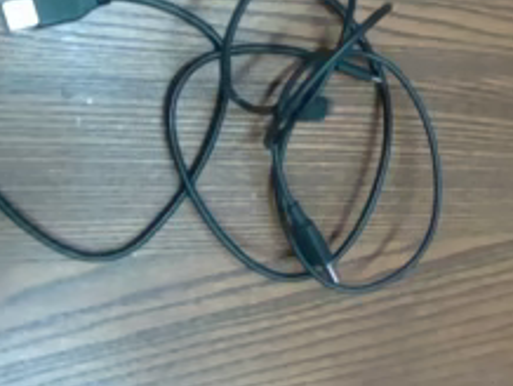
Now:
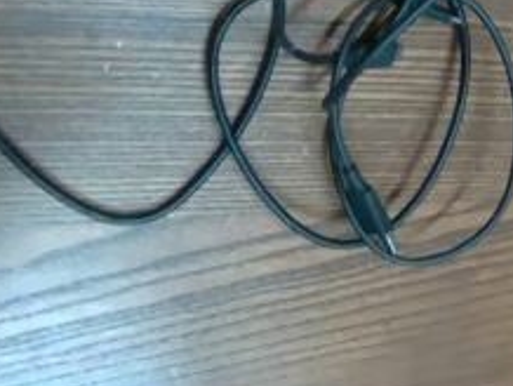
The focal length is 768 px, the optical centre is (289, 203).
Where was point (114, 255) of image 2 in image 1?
[84, 291]
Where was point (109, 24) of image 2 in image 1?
[81, 84]
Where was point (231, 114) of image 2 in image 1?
[188, 161]
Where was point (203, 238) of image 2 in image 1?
[165, 276]
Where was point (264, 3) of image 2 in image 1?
[212, 66]
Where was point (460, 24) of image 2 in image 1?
[381, 84]
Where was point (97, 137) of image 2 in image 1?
[70, 182]
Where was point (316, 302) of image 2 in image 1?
[269, 336]
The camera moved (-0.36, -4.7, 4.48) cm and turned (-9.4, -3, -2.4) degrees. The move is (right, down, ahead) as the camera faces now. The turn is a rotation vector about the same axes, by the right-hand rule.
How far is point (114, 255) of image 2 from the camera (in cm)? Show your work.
In image 1: (84, 291)
Lens distortion: small
Without the rotation = (84, 291) rotated by (9.4, 3, 2.4) degrees = (127, 157)
Shift in y = 157 - 255 = -98 px
Pixels from centre = 157 - 203 = -46 px
Depth = (focal length · move down - pixels from centre · move ahead) / shift = (768 · (-4.7) - (-46) · 4.48) / (-98) = (-3609.6 - (-206.08)) / (-98) = -3403.52 / (-98) = 34.7 cm
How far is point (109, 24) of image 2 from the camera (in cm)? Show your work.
In image 1: (81, 84)
Lens distortion: small
Without the rotation = (81, 84) rotated by (9.4, 3, 2.4) degrees = (124, -55)
Shift in y = -55 - 24 = -79 px
Pixels from centre = -55 - 203 = -258 px
Depth = (focal length · move down - pixels from centre · move ahead) / shift = (768 · (-4.7) - (-258) · 4.48) / (-79) = (-3609.6 - (-1155.84)) / (-79) = -2453.76 / (-79) = 31.1 cm
